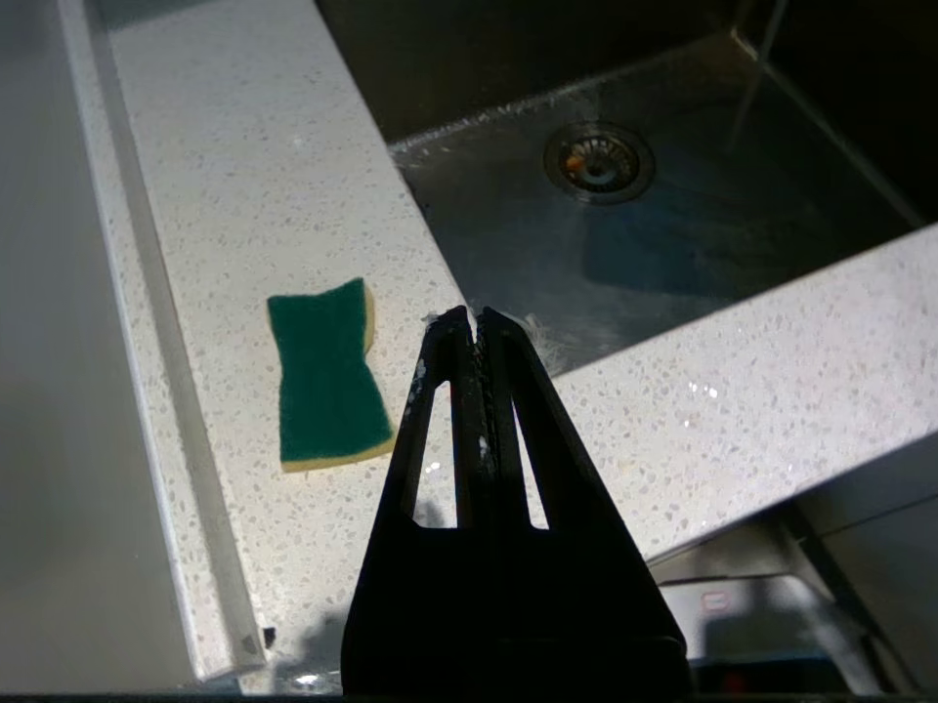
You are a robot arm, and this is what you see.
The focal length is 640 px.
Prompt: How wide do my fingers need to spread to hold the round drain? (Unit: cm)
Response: 12 cm.

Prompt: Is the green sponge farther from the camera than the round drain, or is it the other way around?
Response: The round drain.

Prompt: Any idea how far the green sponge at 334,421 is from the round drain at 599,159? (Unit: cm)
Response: 51 cm.

